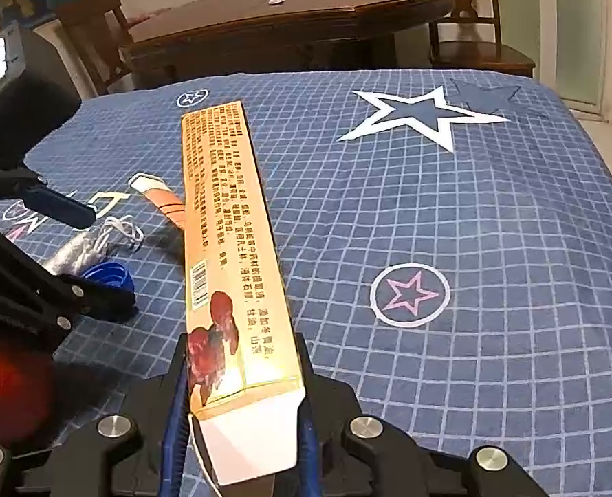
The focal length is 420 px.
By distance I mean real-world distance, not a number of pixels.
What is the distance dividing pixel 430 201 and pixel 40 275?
0.755 feet

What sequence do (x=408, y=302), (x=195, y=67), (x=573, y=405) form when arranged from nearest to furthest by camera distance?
(x=573, y=405) → (x=408, y=302) → (x=195, y=67)

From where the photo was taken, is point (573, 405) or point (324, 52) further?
point (324, 52)

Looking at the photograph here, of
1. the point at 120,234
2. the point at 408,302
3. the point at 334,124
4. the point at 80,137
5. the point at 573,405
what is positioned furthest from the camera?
the point at 80,137

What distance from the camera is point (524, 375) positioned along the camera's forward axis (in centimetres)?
16.4

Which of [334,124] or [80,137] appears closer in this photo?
[334,124]

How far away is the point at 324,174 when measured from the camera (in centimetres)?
31.1

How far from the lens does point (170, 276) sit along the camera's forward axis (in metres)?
0.25

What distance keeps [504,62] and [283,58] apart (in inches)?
40.70

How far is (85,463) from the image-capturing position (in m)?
0.06

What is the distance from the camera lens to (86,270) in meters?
0.24

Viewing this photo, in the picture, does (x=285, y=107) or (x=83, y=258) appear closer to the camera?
(x=83, y=258)

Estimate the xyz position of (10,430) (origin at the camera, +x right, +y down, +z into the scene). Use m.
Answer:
(-0.132, 0.087, 0.146)

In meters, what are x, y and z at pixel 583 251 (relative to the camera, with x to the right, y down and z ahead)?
(0.166, 0.003, 0.212)

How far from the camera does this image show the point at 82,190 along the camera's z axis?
358mm

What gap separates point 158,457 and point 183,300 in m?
0.17

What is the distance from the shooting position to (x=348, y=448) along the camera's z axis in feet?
0.25

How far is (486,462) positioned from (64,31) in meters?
2.07

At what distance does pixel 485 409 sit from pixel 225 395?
0.385 ft

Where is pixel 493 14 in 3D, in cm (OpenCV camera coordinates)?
(93.5, -108.3, 164.3)

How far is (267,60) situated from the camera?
98.2cm

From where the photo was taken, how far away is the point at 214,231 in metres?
0.14

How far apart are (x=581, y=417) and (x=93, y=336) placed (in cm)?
25.3
